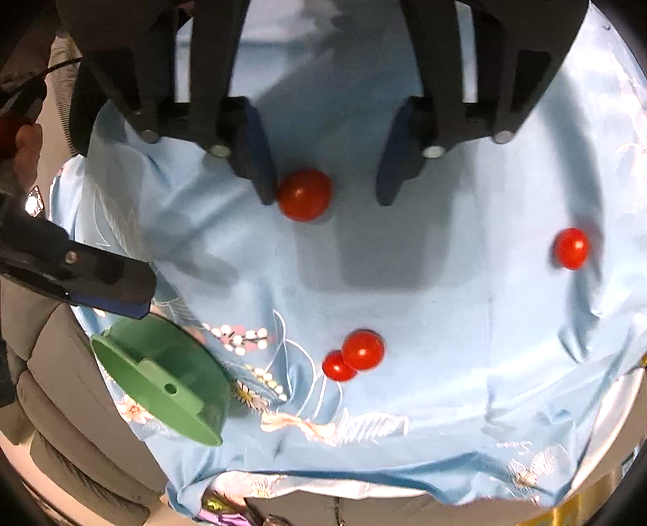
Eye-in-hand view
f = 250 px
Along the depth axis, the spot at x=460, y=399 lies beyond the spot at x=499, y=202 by 6.6 cm.
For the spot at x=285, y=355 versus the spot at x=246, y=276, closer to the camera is the spot at x=246, y=276.
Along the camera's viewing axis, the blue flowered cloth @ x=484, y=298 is 14.5 cm out.
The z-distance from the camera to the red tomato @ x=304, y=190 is 11.4 cm.
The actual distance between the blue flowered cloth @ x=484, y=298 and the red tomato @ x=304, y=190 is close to 13.9 cm.
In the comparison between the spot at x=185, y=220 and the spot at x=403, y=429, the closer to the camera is the spot at x=185, y=220.
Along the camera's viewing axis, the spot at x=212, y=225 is 13.9 cm out.
